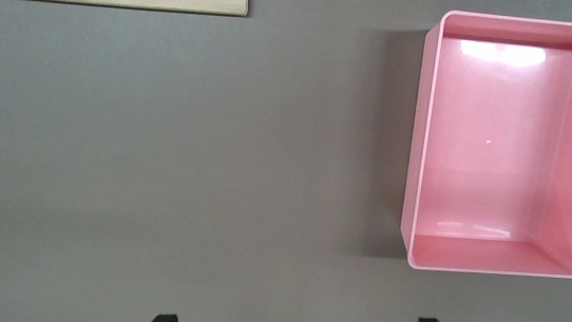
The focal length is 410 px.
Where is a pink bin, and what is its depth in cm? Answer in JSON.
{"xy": [521, 96], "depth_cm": 58.8}
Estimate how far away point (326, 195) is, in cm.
61.6
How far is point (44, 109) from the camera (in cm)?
57.4
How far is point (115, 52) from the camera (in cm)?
55.8
